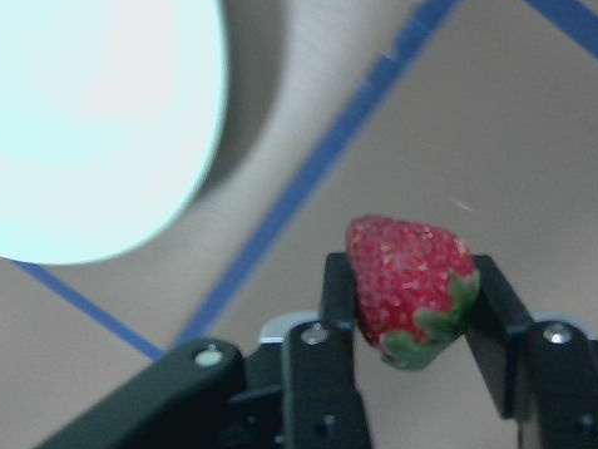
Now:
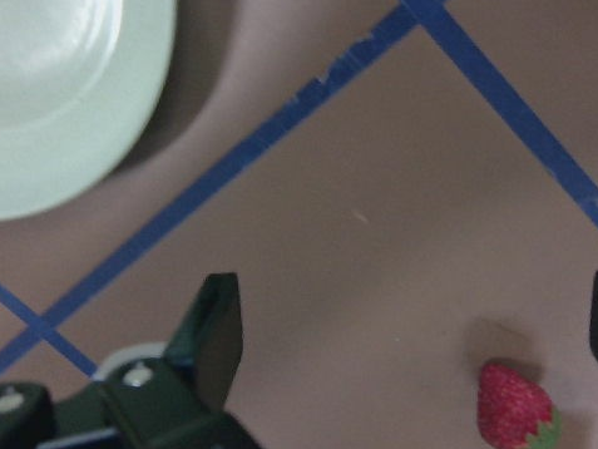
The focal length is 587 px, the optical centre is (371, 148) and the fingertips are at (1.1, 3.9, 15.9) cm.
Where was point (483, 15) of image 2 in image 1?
out of view
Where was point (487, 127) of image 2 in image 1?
[585, 80]
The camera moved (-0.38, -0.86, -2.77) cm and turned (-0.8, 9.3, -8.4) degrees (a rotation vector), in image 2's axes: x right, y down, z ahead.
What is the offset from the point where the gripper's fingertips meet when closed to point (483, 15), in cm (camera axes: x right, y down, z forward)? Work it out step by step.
Match in image 1: out of view, so can't triangulate
Depth by eye ≈ 19.7 cm
Right of the camera = (x - centre x) * depth / focal length = (483 - 371) * 19.7 / 587 = 3.8 cm
Down from the camera = (y - centre y) * depth / focal length = (15 - 148) * 19.7 / 587 = -4.5 cm
From the fingertips = (right, down, depth) - fingertips = (3.8, -4.5, 19.7) - (1.1, 3.9, 15.9) = (2.7, -8.4, 3.8) cm
Between the fingers? no
